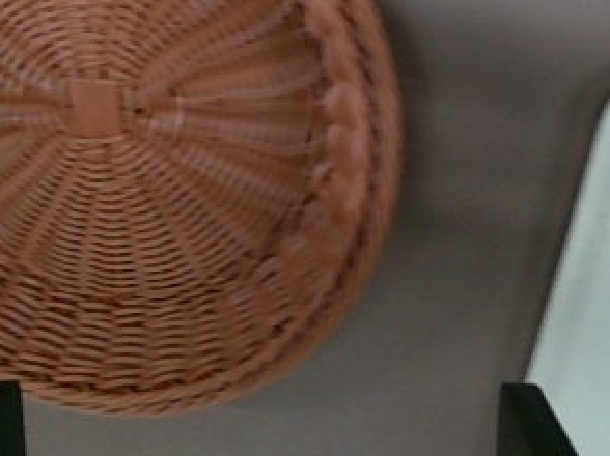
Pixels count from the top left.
- How far off is the point at (451, 324) from whoever took this picture (cm)? Roughly is fine. Write numbers in words.
- Forty-one centimetres
- Distance of the point at (69, 46) from camera < 80 centimetres? Return a boolean.
- True
- distance from camera to the point at (596, 57) (cm)? Roughly is fine. Write numbers in words.
- Thirty-five centimetres
- Find the depth of the point at (598, 343). Give it in cm. Roughly is fine. Write numbers in words.
- Forty centimetres
- What's the distance from my viewpoint to the point at (52, 61) (cm)? Roughly is fine. Write numbers in words.
- Thirty-eight centimetres
- Estimate the camera's range to the point at (428, 428). Give it in cm. Roughly is fine. Write numbers in words.
- Forty-four centimetres
